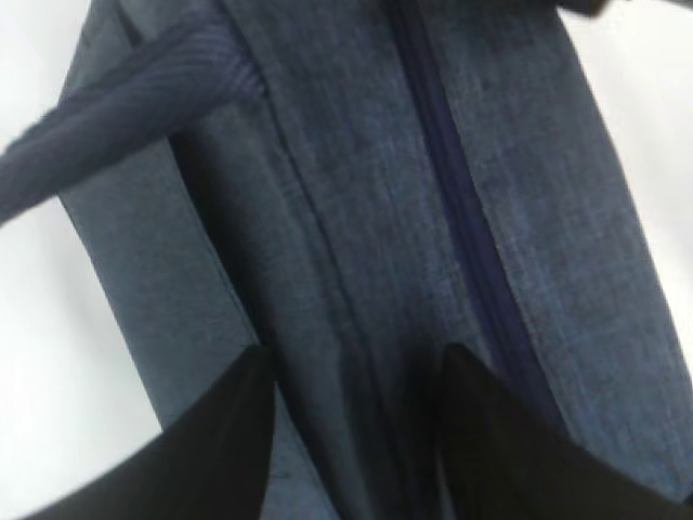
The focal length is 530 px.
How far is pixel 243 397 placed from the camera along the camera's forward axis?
0.304 ft

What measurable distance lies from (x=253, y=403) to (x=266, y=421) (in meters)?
0.013

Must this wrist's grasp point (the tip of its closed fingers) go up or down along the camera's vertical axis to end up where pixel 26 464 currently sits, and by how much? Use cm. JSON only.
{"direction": "down", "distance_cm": 7.1}

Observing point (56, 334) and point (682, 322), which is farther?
point (682, 322)

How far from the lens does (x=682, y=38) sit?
1.390 ft

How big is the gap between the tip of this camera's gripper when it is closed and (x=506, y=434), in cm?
4.5

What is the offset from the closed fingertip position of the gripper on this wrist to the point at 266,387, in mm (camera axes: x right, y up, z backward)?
(-18, 3, 15)

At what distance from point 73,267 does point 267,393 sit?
19.3cm

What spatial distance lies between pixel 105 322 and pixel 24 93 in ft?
0.382

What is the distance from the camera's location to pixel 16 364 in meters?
0.250

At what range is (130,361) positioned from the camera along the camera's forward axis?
26.7 cm

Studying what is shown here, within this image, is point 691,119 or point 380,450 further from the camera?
point 691,119

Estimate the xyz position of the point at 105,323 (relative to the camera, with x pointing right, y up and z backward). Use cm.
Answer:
(-11.9, -4.0, -26.4)

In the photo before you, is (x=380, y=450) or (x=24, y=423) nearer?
(x=380, y=450)

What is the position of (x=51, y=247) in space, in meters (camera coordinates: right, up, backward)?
(-0.141, -0.002, -0.257)

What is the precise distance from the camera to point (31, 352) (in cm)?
25.3

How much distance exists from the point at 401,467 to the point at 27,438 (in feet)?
0.712

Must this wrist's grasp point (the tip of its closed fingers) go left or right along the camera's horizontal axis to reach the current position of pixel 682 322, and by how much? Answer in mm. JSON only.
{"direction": "right", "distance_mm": 253}

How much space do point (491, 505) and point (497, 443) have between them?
11mm

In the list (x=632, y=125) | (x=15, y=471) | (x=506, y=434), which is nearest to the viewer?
(x=506, y=434)

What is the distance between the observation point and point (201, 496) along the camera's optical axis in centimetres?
6.7

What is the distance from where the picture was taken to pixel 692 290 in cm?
41.4

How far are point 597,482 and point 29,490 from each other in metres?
0.268

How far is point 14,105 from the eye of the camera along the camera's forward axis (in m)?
0.256

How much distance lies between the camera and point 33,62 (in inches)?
10.20

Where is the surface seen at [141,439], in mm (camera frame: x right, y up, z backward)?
(-102, -98, -267)

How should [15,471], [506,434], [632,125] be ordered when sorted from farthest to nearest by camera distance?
1. [632,125]
2. [15,471]
3. [506,434]
